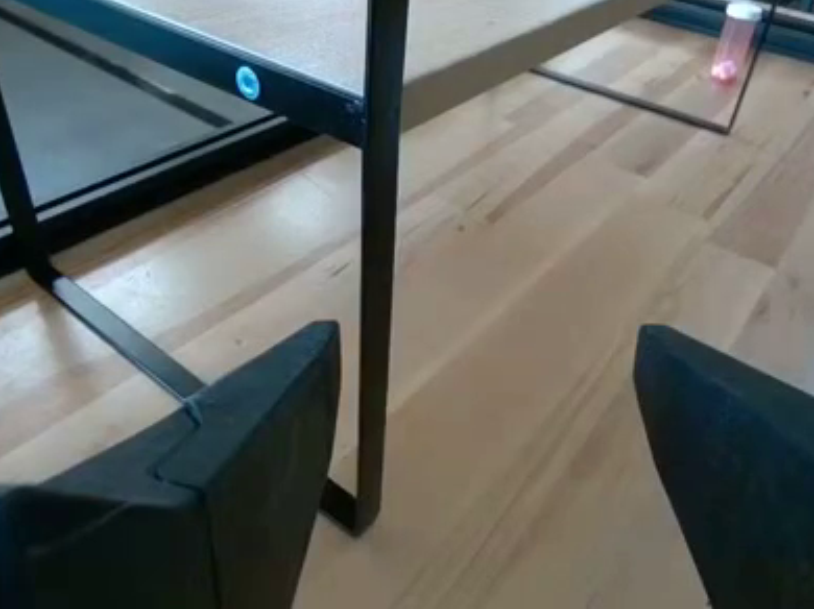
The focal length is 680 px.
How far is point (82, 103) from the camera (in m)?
2.272
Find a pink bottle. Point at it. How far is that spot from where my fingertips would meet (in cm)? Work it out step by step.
Where the fingertips would meet: at (504, 358), depth ≈ 11.0 cm
Pink bottle: at (739, 13), depth ≈ 56.3 cm
Ahead = object depth - fingertip depth = 56.3 - 11.0 = 45.3 cm
Right of the fingertips ≈ 24.0 cm
Down from the fingertips ≈ -20.9 cm
Total distance = √(ahead² + right² + down²) = √(45.3² + 24.0² + (-20.9)²) = 55.4 cm
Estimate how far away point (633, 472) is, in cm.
24.2
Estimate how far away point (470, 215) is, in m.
0.370
